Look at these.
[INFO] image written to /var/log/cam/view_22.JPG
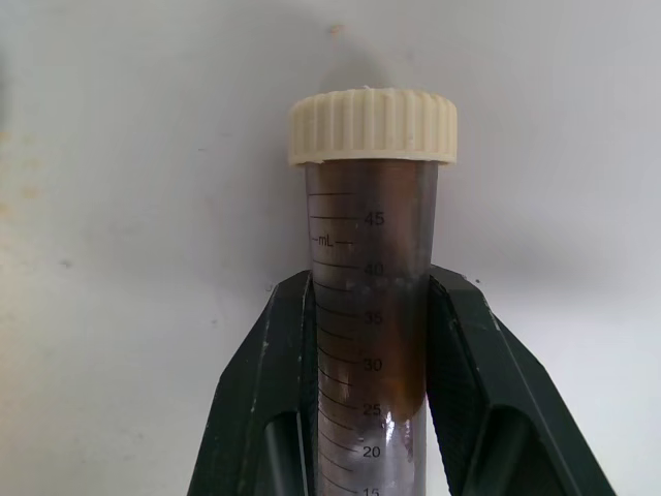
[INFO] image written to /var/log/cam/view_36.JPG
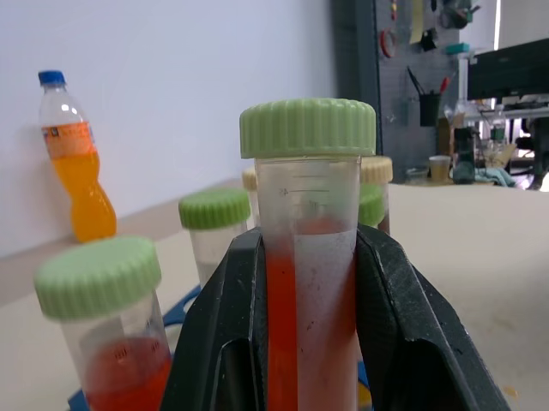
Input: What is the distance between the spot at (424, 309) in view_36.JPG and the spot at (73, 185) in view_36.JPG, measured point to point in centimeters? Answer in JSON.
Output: {"result_cm": 52.7}
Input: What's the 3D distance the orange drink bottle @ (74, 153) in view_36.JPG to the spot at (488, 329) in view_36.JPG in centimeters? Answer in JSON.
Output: {"result_cm": 51.2}
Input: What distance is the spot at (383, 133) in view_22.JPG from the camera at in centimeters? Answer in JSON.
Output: {"result_cm": 7.0}
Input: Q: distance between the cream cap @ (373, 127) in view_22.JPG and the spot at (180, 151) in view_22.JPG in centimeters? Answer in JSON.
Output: {"result_cm": 5.4}
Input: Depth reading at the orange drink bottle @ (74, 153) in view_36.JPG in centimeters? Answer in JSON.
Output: {"result_cm": 46.8}
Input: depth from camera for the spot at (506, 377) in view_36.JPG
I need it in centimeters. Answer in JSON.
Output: {"result_cm": 18.2}
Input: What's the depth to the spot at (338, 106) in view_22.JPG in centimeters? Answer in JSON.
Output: {"result_cm": 7.0}
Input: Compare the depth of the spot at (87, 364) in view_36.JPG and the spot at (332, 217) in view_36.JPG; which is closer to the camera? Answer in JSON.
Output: {"result": "spot at (332, 217) in view_36.JPG"}
